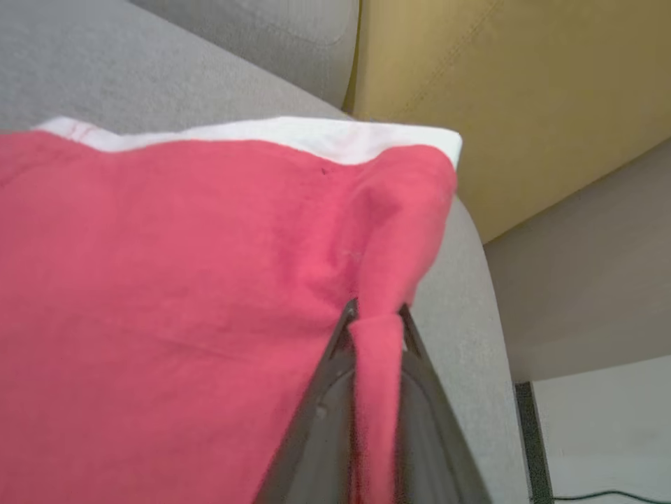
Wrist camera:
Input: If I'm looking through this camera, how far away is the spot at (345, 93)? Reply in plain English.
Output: About 473 millimeters.
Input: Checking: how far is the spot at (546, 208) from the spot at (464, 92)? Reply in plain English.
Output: Just about 258 millimeters.
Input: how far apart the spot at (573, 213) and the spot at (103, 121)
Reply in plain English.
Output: That's roughly 535 millimeters.
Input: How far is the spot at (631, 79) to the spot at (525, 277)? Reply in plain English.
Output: Close to 288 millimeters.
